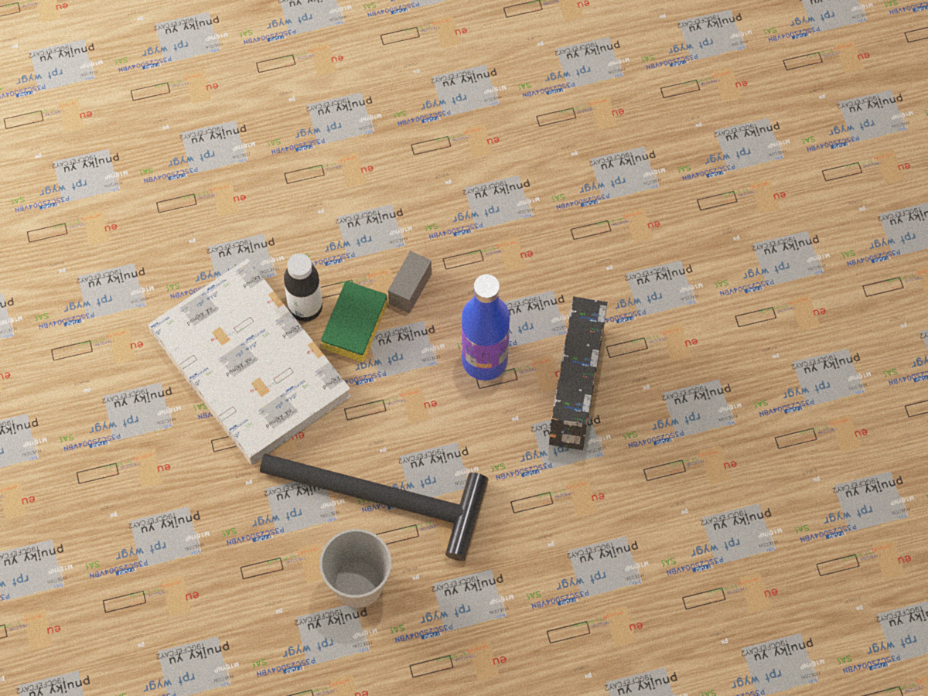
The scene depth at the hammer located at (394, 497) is 3.01 meters.
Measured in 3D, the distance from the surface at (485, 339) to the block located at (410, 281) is 0.18 meters.
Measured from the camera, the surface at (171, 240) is 3.17 meters away.
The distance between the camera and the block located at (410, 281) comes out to 3.10 meters.
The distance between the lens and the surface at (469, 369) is 3.08 meters.
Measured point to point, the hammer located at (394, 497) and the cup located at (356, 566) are 0.10 meters apart.
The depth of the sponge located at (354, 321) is 3.09 meters.
